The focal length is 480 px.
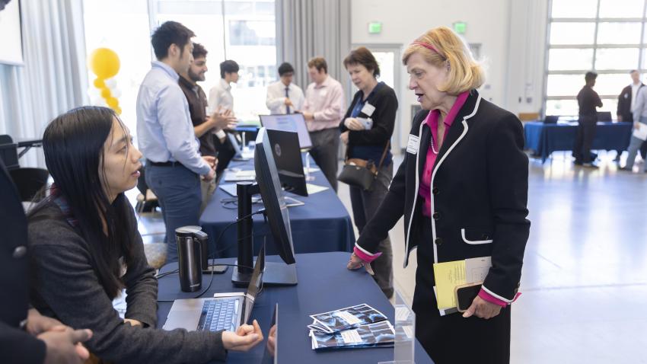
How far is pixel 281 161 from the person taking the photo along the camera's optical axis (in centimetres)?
243

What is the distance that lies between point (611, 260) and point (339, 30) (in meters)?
5.96

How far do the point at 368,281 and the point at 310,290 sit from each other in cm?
17

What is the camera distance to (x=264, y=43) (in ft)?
26.9

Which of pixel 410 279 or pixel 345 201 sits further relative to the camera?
pixel 345 201

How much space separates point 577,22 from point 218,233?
31.1ft

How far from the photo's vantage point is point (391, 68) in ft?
28.2

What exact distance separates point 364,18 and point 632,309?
6.86 metres

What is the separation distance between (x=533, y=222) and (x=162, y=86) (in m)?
3.51

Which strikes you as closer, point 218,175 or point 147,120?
point 147,120

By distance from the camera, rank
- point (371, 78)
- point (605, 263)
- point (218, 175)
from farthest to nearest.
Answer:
point (218, 175)
point (605, 263)
point (371, 78)

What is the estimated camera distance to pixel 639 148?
7.30 metres

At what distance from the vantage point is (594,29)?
9.21 metres

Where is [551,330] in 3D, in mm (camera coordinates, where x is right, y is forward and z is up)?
(1143, 2389, -746)

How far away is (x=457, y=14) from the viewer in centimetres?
858

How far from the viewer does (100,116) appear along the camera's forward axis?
997 millimetres

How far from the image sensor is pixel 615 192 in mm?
5633

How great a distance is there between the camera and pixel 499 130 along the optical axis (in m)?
1.17

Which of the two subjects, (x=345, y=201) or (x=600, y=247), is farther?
(x=345, y=201)

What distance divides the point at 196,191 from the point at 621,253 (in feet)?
10.1

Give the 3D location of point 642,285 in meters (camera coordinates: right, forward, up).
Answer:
(1.97, 2.95, -0.64)

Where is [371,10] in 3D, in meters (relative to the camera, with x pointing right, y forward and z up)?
(0.84, 8.38, 3.02)

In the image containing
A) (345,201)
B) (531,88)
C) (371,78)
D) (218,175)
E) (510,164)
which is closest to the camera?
(510,164)
